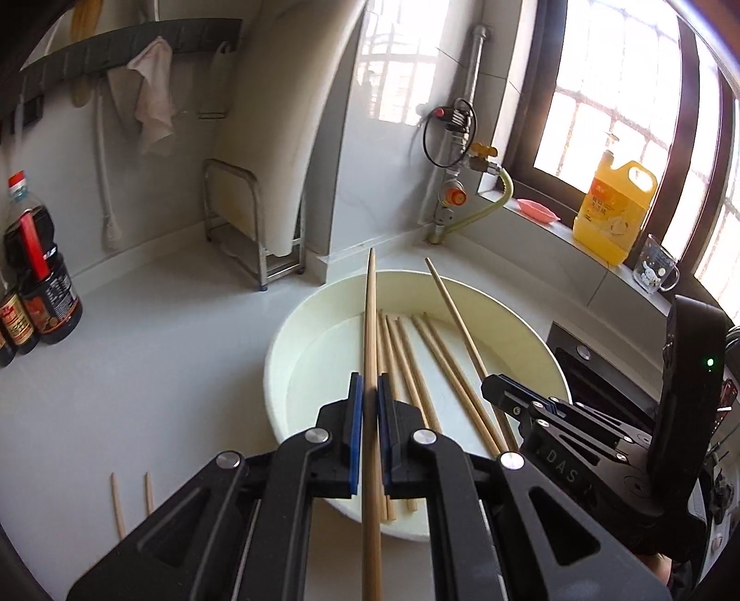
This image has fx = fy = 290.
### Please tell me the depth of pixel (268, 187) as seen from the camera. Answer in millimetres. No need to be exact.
297 millimeters

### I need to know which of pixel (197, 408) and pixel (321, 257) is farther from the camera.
pixel (321, 257)

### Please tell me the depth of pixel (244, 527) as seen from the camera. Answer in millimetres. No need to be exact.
54 millimeters

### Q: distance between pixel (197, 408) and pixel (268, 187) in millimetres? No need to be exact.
257 millimeters

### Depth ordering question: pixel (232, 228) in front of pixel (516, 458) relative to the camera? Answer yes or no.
no

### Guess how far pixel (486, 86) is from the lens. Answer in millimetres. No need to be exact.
390 millimeters

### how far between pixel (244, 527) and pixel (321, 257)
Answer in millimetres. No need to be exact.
383 millimeters

